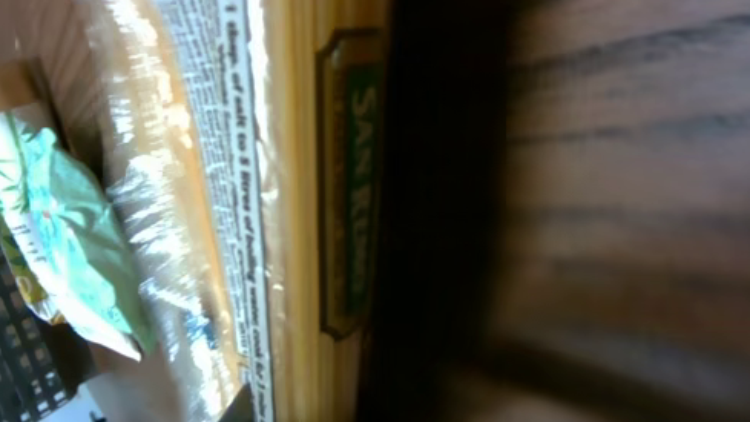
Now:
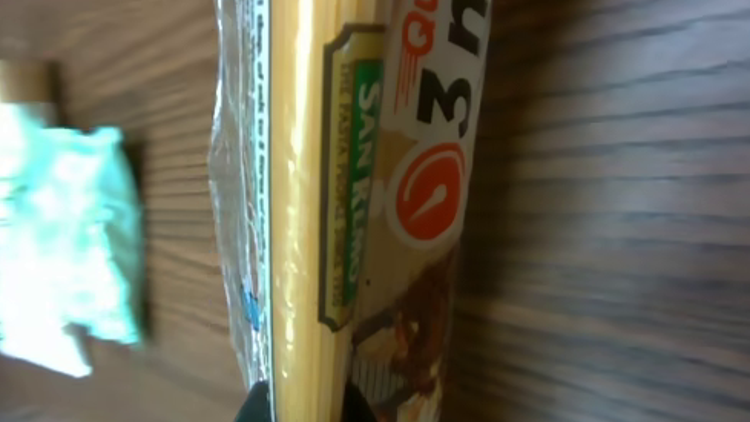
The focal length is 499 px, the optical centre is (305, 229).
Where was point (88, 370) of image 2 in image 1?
[139, 356]
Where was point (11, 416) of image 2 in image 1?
[120, 386]
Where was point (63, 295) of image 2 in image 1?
[78, 295]
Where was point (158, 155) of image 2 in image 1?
[107, 147]
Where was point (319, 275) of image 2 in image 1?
moved
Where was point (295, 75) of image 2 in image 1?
moved
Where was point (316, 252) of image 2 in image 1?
moved
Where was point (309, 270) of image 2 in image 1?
moved
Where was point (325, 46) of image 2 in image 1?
moved
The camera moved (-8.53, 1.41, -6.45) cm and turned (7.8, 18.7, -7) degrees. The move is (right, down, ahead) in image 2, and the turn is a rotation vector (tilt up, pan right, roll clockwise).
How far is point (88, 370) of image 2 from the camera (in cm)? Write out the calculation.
Match in image 1: (139, 356)
Lens distortion: small
Corrected for the turn = (139, 356) rotated by (-7.8, -18.7, 7) degrees = (-112, 427)
Shift in x = -112 - 88 = -200 px
Pixels from centre = -112 - 305 = -417 px
Depth = (focal length · move right - pixels from centre · move ahead) / shift = (499 · (-8.53) - (-417) · (-6.45)) / (-200) = (-4256.47 - 2689.65) / (-200) = -6946.12 / (-200) = 34.7 cm
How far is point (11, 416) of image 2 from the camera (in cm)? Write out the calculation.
Match in image 1: (120, 386)
Lens distortion: small
Corrected for the turn = (120, 386) rotated by (-7.8, -18.7, 7) degrees = (-150, 467)
Shift in x = -150 - 11 = -161 px
Pixels from centre = -150 - 305 = -455 px
Depth = (focal length · move right - pixels from centre · move ahead) / shift = (499 · (-8.53) - (-455) · (-6.45)) / (-161) = (-4256.47 - 2934.75) / (-161) = -7191.22 / (-161) = 44.7 cm
